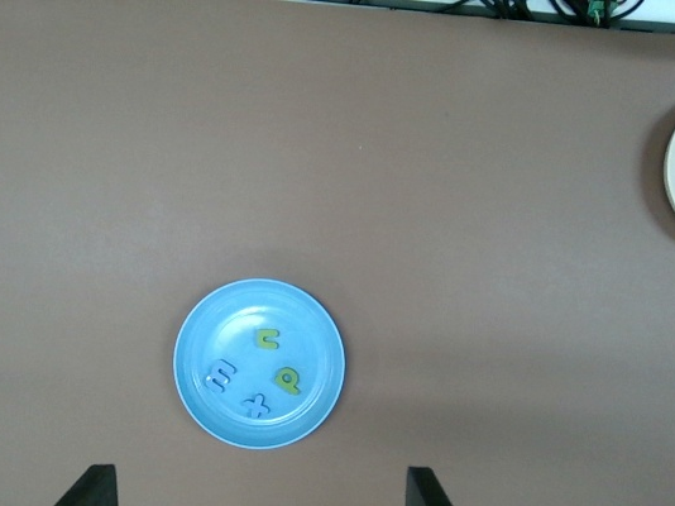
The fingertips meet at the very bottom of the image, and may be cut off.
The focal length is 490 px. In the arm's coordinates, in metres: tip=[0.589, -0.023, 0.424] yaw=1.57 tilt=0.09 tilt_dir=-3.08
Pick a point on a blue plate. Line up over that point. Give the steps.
Blue plate: pixel (258, 357)
Where the gripper would land: (286, 362)
Error right in the picture ≈ -0.034 m
Error up in the picture ≈ 0.006 m
Picture right, in the arm's axes = (cos(yaw), sin(yaw)) = (cos(1.57), sin(1.57)) = (0.001, 1.000)
Picture up, in the arm's axes = (-sin(yaw), cos(yaw)) = (-1.000, 0.001)
Move = error right * picture right + error up * picture up = -0.034 * (0.001, 1.000) + 0.006 * (-1.000, 0.001) = (-0.006, -0.034) m
New position = tip + move = (0.589, -0.023) + (-0.006, -0.034) = (0.583, -0.057) m
Length of the move = sqrt((-0.006)^2 + (-0.034)^2) = 0.035 m
Lined up already (within 0.02 m)? 0.035 >= 0.02, so no
